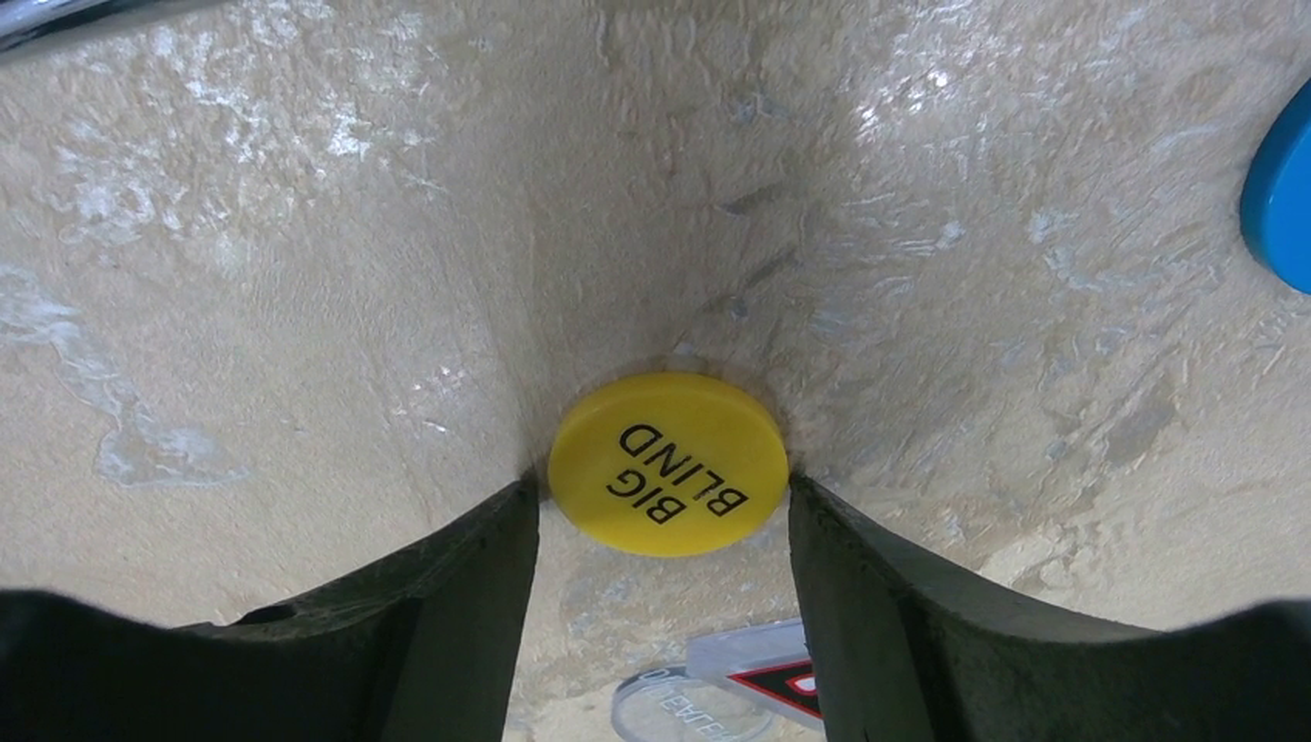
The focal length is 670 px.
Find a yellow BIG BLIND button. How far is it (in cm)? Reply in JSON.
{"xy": [667, 470], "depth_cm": 13.9}
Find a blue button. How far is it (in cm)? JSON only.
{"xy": [1276, 189], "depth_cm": 10.4}
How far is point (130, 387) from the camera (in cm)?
13.1
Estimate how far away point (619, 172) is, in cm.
10.6
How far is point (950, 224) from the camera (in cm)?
11.2
